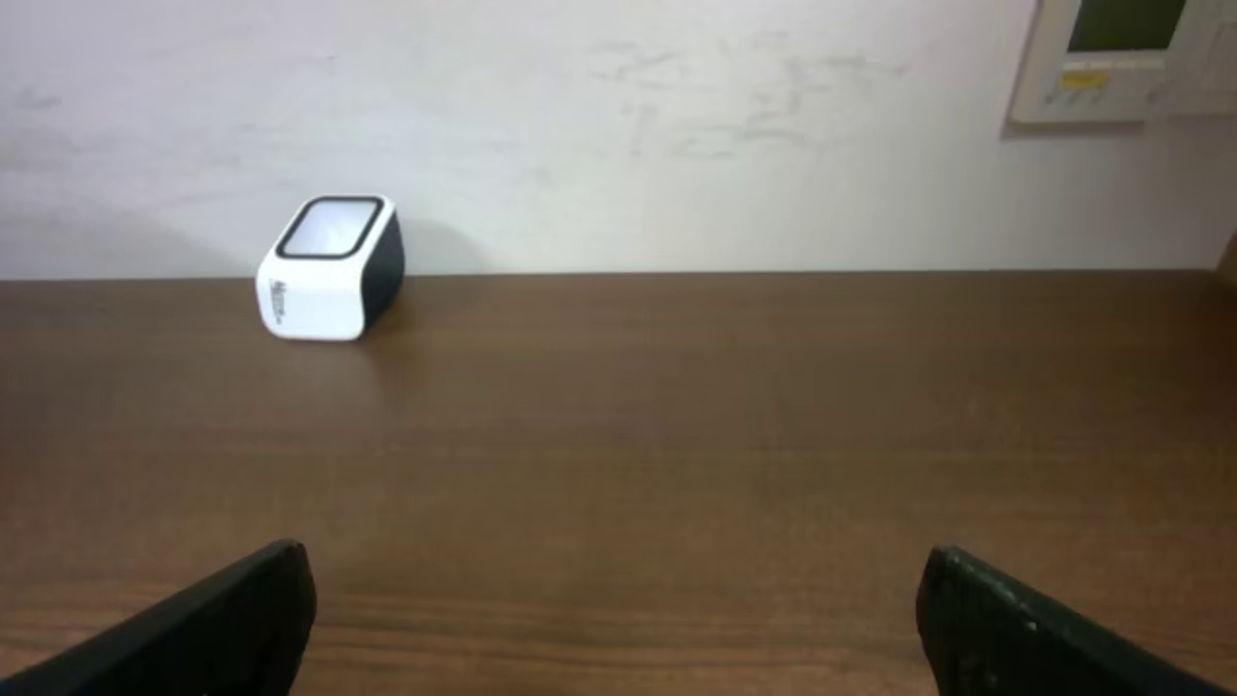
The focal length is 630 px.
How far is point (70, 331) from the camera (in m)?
0.55
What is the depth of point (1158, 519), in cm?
33.2
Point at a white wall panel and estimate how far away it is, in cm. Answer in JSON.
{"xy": [1131, 58], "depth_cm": 53.2}
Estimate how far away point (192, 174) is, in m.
0.60
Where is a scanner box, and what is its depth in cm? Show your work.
Location: (331, 267)
Edge pixels: (259, 268), (402, 268)
Span in pixels = 402 − 259 = 143 px
True span ≈ 11.7 cm
Depth = focal length × true span ÷ span in pixels = 630 × 11.7 ÷ 143 = 51.5 cm
